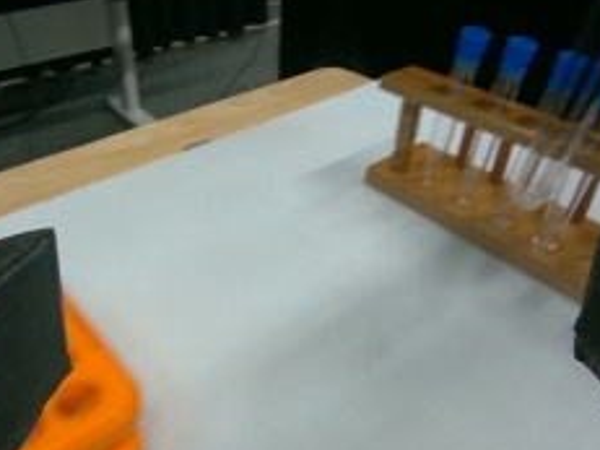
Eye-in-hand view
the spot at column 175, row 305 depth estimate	32 cm
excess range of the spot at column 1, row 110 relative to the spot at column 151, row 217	148 cm
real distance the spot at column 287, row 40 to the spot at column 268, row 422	145 cm
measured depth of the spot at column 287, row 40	158 cm
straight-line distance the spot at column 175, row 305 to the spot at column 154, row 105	175 cm
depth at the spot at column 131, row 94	180 cm
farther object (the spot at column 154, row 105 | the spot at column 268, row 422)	the spot at column 154, row 105
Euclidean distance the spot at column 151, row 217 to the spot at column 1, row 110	178 cm
